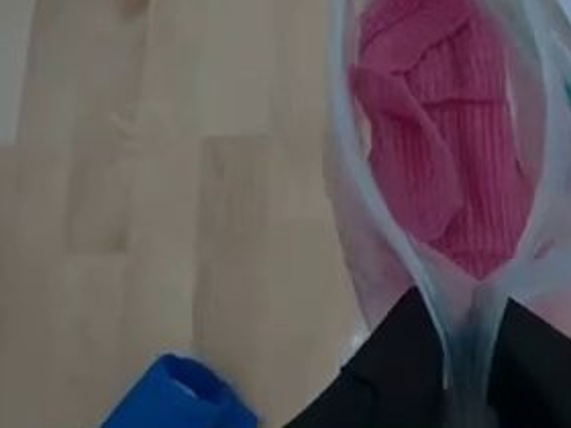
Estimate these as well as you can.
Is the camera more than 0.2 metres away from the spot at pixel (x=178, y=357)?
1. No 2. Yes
2
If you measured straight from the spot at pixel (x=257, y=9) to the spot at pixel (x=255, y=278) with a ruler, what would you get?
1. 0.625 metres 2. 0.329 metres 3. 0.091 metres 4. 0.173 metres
4
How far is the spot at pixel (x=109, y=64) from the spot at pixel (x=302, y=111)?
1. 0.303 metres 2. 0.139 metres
2
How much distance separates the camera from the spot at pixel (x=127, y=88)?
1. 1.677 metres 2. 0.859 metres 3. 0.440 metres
3
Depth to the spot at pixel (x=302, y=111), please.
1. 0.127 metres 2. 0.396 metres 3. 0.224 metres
2
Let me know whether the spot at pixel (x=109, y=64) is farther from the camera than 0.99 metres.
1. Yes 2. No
2
